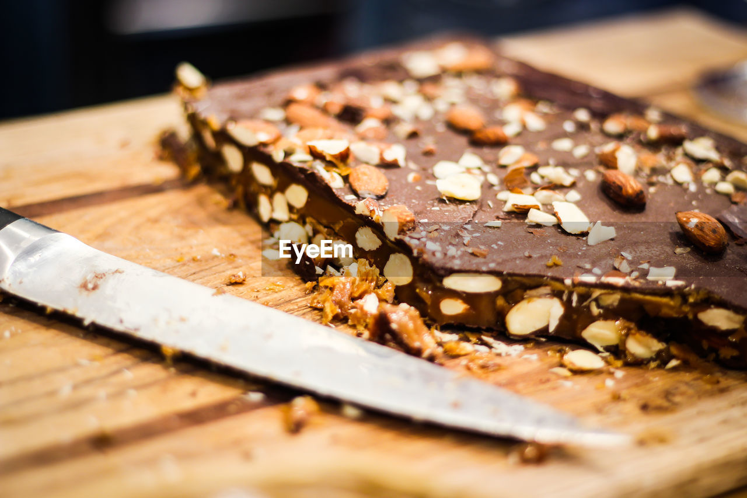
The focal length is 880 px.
Estimate how far from the lens the whole almond at (309,117) is.
A. 15.3 cm
B. 32.6 cm
-> B
Find the distance between pixel (678,419) and the whole almond at (309,117).
A. 4.7 cm
B. 8.8 cm
C. 31.0 cm
D. 16.6 cm
-> D
What's the distance to pixel (603,236) from the camera position?
A. 28.1 cm
B. 175.8 cm
C. 95.4 cm
D. 51.8 cm
-> A
I want to know how far pixel (450,230) is from the camera.
A. 56.1 cm
B. 27.8 cm
C. 227.9 cm
D. 113.1 cm
-> B
Depth reading at pixel (666,306)?
A. 12.8 cm
B. 56.6 cm
C. 6.1 cm
D. 26.9 cm
-> D
Tell me how far into the scene pixel (678,419) sits, measured from the camera.
A. 25.6 cm
B. 39.7 cm
-> A
